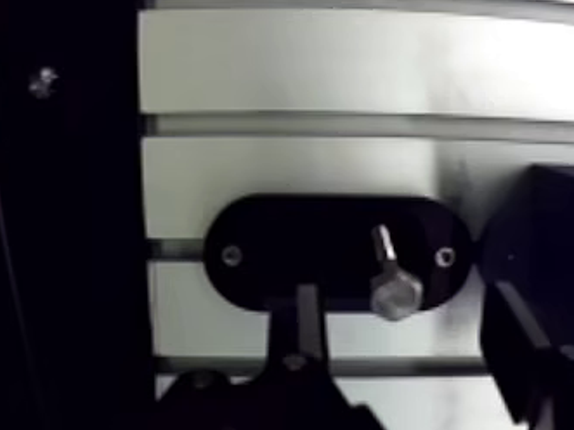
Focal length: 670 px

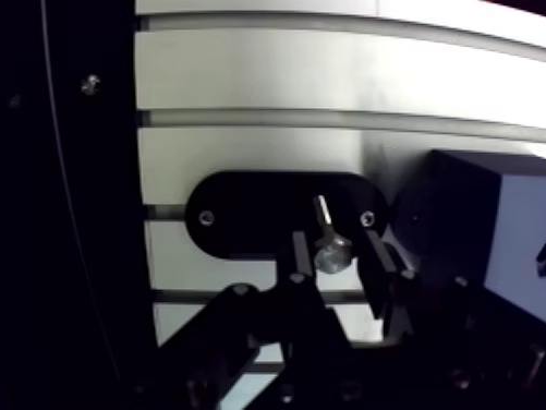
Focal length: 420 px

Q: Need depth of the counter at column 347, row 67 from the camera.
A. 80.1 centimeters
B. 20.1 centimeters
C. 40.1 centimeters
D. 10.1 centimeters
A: B
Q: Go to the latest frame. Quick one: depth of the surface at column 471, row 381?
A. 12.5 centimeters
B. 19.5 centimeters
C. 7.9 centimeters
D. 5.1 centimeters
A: C
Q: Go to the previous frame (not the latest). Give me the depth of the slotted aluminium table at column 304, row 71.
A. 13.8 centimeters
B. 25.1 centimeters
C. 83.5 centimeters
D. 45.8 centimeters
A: B
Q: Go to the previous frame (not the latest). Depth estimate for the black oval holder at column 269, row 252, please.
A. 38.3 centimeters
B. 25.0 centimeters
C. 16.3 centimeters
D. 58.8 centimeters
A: B
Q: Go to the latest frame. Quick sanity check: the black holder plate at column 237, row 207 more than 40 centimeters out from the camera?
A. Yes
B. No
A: B
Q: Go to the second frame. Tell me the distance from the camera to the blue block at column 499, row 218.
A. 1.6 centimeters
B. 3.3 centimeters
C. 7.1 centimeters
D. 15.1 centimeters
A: D
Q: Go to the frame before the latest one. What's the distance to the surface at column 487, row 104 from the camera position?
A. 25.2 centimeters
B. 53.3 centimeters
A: A
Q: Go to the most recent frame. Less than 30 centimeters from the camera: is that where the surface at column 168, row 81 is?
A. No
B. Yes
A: B
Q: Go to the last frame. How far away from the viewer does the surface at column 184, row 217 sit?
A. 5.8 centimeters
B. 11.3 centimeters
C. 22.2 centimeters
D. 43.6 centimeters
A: C
